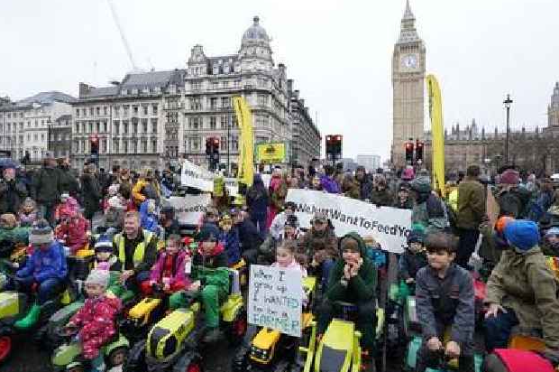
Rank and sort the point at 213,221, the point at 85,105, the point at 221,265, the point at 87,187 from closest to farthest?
1. the point at 221,265
2. the point at 213,221
3. the point at 87,187
4. the point at 85,105

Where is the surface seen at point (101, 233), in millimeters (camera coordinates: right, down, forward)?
(-3763, 998, 8458)

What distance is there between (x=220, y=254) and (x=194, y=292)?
2.92 feet

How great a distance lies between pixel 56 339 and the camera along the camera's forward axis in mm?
4652

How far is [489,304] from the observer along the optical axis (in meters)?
4.27

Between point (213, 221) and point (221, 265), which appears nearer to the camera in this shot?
point (221, 265)

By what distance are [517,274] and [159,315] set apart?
4057 millimetres

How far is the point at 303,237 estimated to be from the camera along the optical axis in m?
6.64

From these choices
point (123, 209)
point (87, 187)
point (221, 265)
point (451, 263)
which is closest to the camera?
point (451, 263)

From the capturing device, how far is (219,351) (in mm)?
5277

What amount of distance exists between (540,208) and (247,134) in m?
7.55

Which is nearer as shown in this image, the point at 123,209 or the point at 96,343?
the point at 96,343

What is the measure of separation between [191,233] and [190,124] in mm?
59790

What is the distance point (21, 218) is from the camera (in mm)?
7530

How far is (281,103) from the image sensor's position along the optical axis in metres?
75.2

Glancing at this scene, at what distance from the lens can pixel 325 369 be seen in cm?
362

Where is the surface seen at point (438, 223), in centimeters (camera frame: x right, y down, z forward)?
(245, 57, 629)

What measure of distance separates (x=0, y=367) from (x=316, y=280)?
4021 millimetres

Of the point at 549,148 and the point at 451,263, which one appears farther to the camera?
the point at 549,148

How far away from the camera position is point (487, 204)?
7.18 meters

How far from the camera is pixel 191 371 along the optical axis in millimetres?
4252

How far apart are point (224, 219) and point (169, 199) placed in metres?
3.32

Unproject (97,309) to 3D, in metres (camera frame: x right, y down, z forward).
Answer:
(-2.06, 1.39, 4.56)
